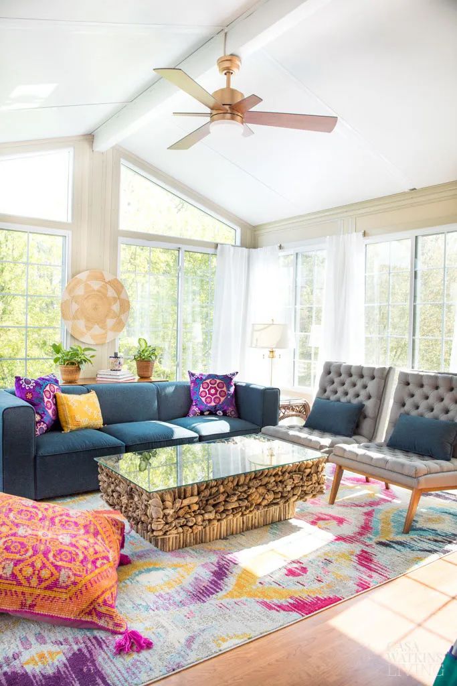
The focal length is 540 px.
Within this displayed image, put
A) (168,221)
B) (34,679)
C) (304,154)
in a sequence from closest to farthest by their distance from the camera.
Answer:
(34,679), (304,154), (168,221)

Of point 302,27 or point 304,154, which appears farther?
point 304,154

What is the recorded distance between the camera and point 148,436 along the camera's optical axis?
4059mm

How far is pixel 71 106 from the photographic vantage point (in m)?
4.57

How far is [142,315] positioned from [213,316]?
957 millimetres

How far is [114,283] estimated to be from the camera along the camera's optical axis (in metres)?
5.73

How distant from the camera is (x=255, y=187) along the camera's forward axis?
6.00 metres

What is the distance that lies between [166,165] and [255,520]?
4205 millimetres

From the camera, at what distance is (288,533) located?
3.15 meters

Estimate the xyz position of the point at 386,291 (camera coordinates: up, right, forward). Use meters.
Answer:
(0.51, 1.56, 5.36)

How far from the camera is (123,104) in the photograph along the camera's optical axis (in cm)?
481

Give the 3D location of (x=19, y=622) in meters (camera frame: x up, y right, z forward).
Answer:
(-1.12, -0.84, 2.18)

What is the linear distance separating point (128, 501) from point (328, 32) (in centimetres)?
317

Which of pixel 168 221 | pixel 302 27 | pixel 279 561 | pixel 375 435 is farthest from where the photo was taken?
pixel 168 221

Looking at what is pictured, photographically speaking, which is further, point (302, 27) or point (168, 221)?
point (168, 221)

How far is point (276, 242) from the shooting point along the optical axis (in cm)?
666

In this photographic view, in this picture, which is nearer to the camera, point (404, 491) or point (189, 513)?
point (189, 513)

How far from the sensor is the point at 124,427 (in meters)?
4.23

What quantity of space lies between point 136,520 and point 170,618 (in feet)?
2.35

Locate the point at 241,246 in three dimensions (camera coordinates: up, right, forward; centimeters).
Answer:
(123, 16, 688)

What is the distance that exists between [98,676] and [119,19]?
3396 mm

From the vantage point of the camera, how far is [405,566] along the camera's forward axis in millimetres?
2762

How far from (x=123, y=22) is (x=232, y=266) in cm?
355
